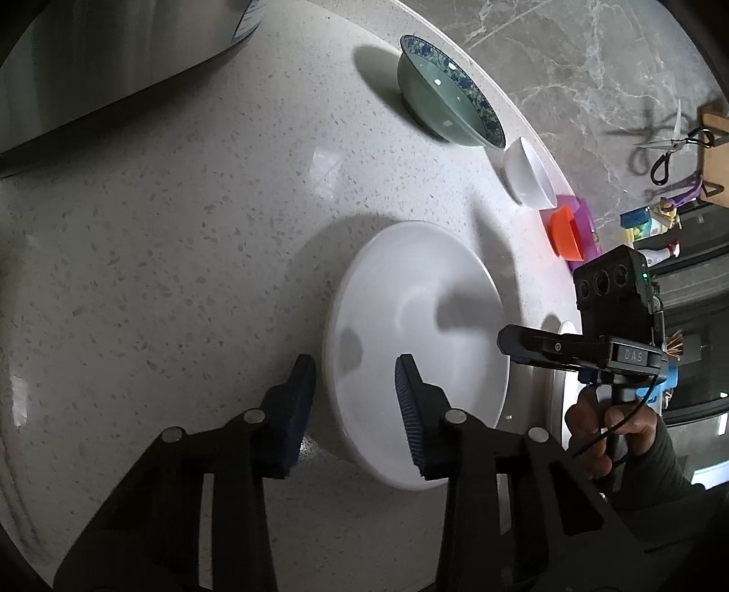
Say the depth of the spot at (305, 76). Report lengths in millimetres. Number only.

190

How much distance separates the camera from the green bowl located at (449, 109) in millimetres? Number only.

206

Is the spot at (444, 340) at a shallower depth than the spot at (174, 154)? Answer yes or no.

no

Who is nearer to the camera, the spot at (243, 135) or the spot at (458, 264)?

spot at (243, 135)

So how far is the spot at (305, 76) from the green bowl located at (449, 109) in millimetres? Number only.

134

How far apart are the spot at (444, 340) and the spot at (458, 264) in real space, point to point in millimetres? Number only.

58

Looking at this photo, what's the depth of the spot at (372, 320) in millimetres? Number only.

169

